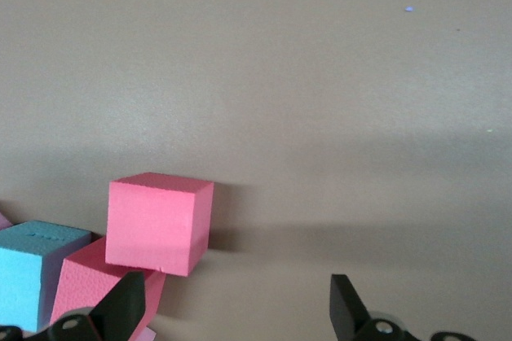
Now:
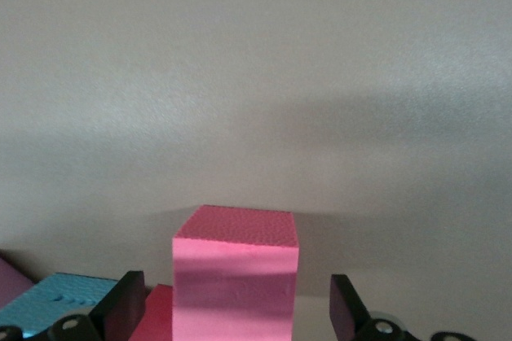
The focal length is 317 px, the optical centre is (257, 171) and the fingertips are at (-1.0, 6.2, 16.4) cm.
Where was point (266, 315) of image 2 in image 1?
[171, 242]
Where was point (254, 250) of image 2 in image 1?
[165, 193]
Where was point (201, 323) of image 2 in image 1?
[126, 246]
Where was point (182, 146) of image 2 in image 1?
[141, 130]
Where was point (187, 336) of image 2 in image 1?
[115, 256]
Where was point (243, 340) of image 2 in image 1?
[154, 261]
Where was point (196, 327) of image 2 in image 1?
[122, 249]
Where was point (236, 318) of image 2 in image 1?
[150, 244]
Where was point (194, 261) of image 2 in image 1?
[123, 199]
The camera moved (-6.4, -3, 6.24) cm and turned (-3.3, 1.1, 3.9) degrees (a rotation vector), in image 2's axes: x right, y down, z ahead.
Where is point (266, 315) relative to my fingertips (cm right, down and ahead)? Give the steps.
Match in image 1: (171, 242)
Lens distortion: small
Corrected for the turn = (171, 242) rotated by (3.3, -1.1, -3.9) degrees = (170, 229)
Disparity in x = 170 - 266 = -96 px
Pixels from centre = 170 - 257 = -87 px
Depth = (focal length · move right - pixels from centre · move ahead) / disparity = (317 · (-6.4) - (-87) · 6.24) / (-96) = (-2028.8 - (-542.88)) / (-96) = -1485.92 / (-96) = 15.5 cm
Right of the camera = (x - centre x) · depth / focal length = (266 - 257) · 15.5 / 317 = 0.4 cm
Down from the camera = (y - centre y) · depth / focal length = (315 - 171) · 15.5 / 317 = 7.0 cm
Offset = (right, down, depth) - fingertips = (0.4, 7.0, 15.5) - (-1.0, 6.2, 16.4) = (1.4, 0.8, -0.9) cm
Between the fingers? yes
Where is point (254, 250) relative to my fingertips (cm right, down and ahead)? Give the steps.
Match in image 1: (165, 193)
Lens distortion: small
Corrected for the turn = (165, 193) rotated by (3.3, -1.1, -3.9) degrees = (160, 181)
Disparity in x = 160 - 254 = -94 px
Pixels from centre = 160 - 257 = -97 px
Depth = (focal length · move right - pixels from centre · move ahead) / disparity = (317 · (-6.4) - (-97) · 6.24) / (-94) = (-2028.8 - (-605.28)) / (-94) = -1423.52 / (-94) = 15.1 cm
Right of the camera = (x - centre x) · depth / focal length = (254 - 257) · 15.1 / 317 = -0.1 cm
Down from the camera = (y - centre y) · depth / focal length = (250 - 171) · 15.1 / 317 = 3.8 cm
Offset = (right, down, depth) - fingertips = (-0.1, 3.8, 15.1) - (-1.0, 6.2, 16.4) = (0.9, -2.4, -1.3) cm
Between the fingers? no
